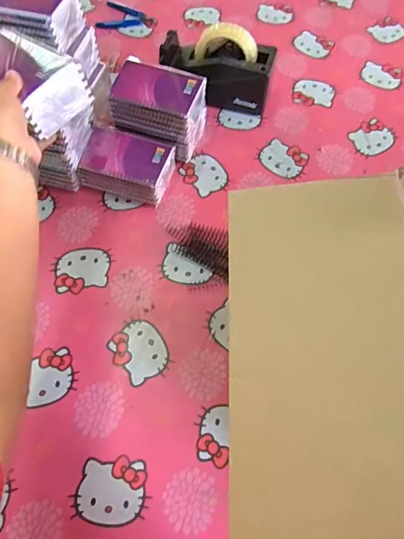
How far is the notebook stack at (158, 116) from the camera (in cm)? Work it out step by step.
Endpoints: (110, 93), (205, 123)
Actual size ≈ 16.6 cm
Size in the image = √((205 - 110)² + (123 - 93)²) = 100 px
Focal length ≈ 420 px
Depth = focal length · actual size / size in the image = 420 · 16.6 / 100 = 69.7 cm
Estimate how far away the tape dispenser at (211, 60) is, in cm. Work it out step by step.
Endpoints: (159, 51), (270, 75)
Actual size ≈ 20.1 cm
Size in the image = √((270 - 159)² + (75 - 51)²) = 114 px
Depth = focal length · actual size / size in the image = 420 · 20.1 / 114 = 74.1 cm
